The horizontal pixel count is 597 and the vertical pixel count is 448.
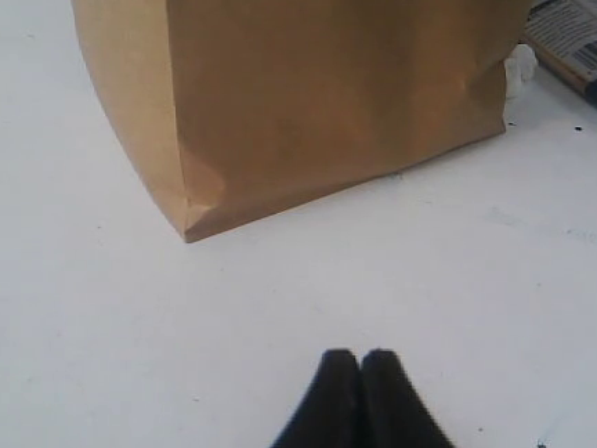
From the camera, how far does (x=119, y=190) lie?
367 millimetres

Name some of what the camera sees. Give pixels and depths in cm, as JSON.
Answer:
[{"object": "bag", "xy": [311, 56], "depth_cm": 28.1}]

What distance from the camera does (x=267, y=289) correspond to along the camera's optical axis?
12.48 inches

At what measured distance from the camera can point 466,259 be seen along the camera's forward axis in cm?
33.4

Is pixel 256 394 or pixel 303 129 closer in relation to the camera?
pixel 256 394

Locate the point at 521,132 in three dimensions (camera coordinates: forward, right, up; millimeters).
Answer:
(418, 140, 58)

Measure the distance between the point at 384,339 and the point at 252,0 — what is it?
0.150 m

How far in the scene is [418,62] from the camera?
1.027 feet

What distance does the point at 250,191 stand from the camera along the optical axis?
32.2 centimetres

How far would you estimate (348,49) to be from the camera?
287 mm

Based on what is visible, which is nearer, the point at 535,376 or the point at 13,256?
the point at 535,376

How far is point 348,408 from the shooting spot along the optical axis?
0.306 ft

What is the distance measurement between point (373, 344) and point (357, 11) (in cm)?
14.0

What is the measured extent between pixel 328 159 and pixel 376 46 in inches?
2.54

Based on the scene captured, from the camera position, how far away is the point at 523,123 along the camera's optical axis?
0.426 metres

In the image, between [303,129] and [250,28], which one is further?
[303,129]

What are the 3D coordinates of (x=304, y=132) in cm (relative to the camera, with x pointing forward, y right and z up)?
(31.2, 0.3, 4.2)

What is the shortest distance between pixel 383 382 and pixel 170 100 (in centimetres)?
19.9
